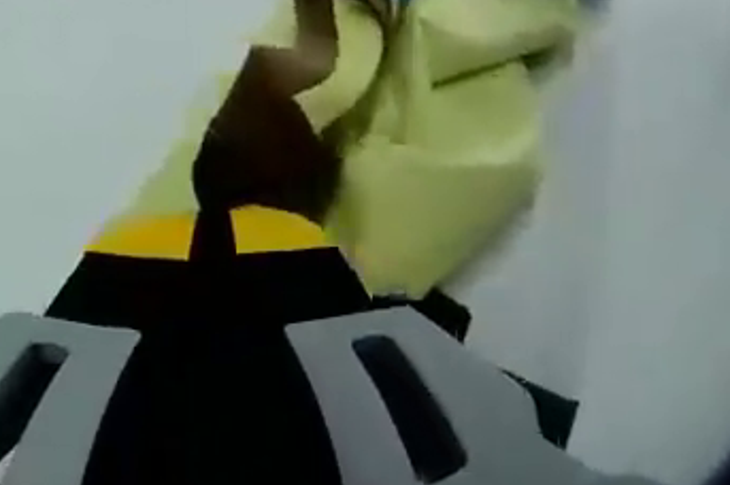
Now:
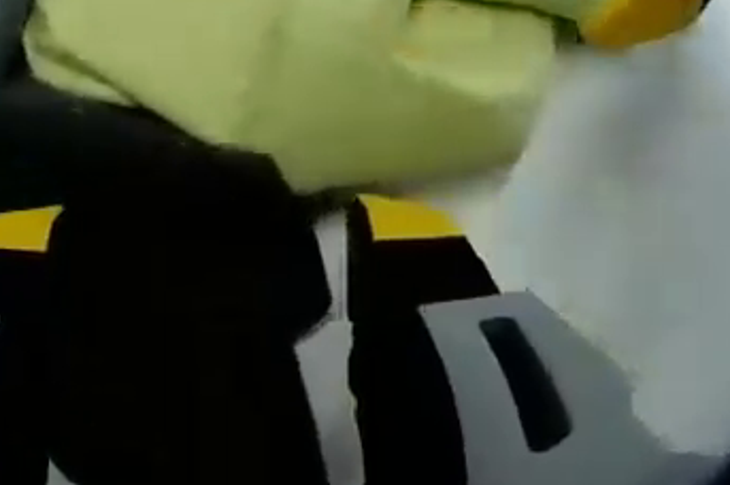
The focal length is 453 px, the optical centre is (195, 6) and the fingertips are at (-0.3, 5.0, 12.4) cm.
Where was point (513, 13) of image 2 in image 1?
[502, 70]
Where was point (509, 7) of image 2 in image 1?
[497, 66]
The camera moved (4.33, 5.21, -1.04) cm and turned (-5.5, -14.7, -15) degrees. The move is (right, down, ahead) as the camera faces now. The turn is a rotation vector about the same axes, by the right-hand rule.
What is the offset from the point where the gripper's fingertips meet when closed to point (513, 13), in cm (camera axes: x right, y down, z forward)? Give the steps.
In image 1: (502, 70)
Lens distortion: large, but it has little effect on this depth
Corrected for the turn = (502, 70) rotated by (5.5, 14.7, 15) degrees = (671, 148)
Disparity in x = 671 - 513 = 158 px
Pixels from centre = 671 - 195 = 476 px
Depth = (focal length · move right - pixels from centre · move ahead) / disparity = (453 · 4.33 - 476 · (-1.04)) / 158 = (1961.49 - (-495.04)) / 158 = 2456.53 / 158 = 15.5 cm
Right of the camera ≈ 13.3 cm
Down from the camera ≈ 0.3 cm
From the fingertips = (right, down, depth) - fingertips = (13.3, 0.3, 15.5) - (-0.3, 5.0, 12.4) = (13.6, -4.7, 3.1) cm
Between the fingers? no
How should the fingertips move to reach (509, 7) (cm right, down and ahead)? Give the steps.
In image 1: (497, 66)
Lens distortion: large, but it has little effect on this depth
Corrected for the turn = (497, 66) rotated by (5.5, 14.7, 15) degrees = (666, 141)
Disparity in x = 666 - 509 = 157 px
Pixels from centre = 666 - 195 = 471 px
Depth = (focal length · move right - pixels from centre · move ahead) / disparity = (453 · 4.33 - 471 · (-1.04)) / 157 = (1961.49 - (-489.84)) / 157 = 2451.33 / 157 = 15.6 cm
Right of the camera ≈ 13.1 cm
Down from the camera ≈ 0.1 cm
From the fingertips = (right, down, depth) - fingertips = (13.1, 0.1, 15.6) - (-0.3, 5.0, 12.4) = (13.4, -4.9, 3.2) cm
Between the fingers? no
